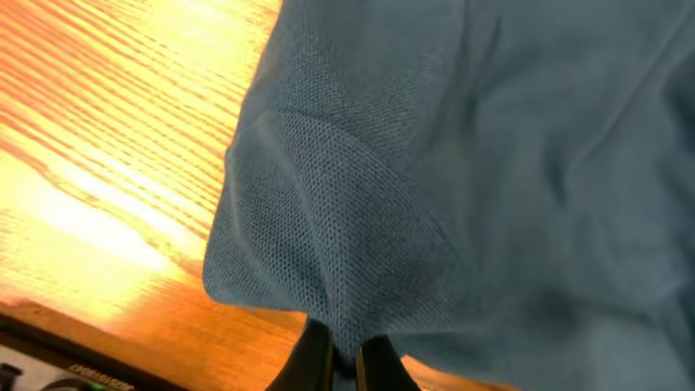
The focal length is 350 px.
How far is pixel column 214, row 123 from where the picture was taken? Answer in inches. Format: JSON
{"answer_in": 9.2}
Which of pixel column 325, row 305 and pixel column 494, row 52 is at the greater distance from the camera? Format: JSON
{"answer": "pixel column 494, row 52"}
What depth would a depth sensor at the camera report for pixel column 141, row 307? Answer in inches. Format: JSON
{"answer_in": 10.3}
Distance from camera: which is greater, pixel column 185, row 281 or pixel column 580, row 85? Format: JSON
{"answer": "pixel column 185, row 281"}
Is pixel column 54, row 200 less than 6 inches from the camera? Format: JSON
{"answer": false}
